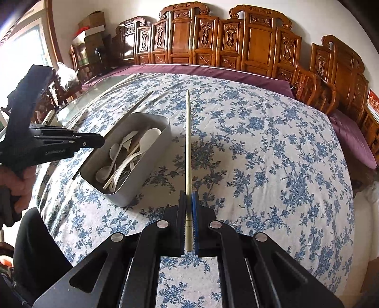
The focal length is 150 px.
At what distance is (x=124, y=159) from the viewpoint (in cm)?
28.6

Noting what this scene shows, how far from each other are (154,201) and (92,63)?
6.463 feet

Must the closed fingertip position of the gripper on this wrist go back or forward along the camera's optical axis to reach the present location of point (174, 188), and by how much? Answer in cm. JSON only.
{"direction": "forward", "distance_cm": 13.6}

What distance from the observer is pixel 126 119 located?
0.326 meters

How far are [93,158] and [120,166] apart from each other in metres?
0.070

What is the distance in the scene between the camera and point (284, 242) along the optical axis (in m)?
0.180

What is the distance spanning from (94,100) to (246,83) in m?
0.896

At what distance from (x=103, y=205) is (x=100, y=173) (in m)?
0.071

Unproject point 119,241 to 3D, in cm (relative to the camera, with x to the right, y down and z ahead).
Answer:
(-3.7, 4.4, 6.2)

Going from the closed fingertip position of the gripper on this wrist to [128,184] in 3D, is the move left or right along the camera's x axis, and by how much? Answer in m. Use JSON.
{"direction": "left", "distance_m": 0.101}

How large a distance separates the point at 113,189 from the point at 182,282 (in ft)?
0.664

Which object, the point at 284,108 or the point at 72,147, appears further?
the point at 284,108

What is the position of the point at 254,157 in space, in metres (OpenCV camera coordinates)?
(0.145, -0.005, 0.298)

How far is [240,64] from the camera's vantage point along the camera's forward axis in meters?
0.969

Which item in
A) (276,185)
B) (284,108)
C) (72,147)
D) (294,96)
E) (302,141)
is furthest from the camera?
(294,96)

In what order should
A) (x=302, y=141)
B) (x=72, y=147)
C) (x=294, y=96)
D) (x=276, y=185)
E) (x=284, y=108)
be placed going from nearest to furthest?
(x=72, y=147) → (x=276, y=185) → (x=302, y=141) → (x=284, y=108) → (x=294, y=96)

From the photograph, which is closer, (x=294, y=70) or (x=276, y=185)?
(x=276, y=185)

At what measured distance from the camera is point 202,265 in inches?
6.98

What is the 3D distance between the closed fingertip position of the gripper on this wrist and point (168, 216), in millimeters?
42

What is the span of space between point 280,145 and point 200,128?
21.2 cm

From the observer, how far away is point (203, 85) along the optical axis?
53.7 centimetres

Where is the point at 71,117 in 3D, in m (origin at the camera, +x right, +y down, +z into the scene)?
(-0.559, -0.201, 0.505)

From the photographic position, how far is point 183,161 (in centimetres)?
30.3

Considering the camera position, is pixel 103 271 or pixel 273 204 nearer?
pixel 103 271

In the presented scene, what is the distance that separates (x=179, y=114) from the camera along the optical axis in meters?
0.410

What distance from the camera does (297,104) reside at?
45.1 centimetres

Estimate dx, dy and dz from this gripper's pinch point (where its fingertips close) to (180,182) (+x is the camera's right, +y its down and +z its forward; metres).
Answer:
(-0.017, 0.006, 0.144)
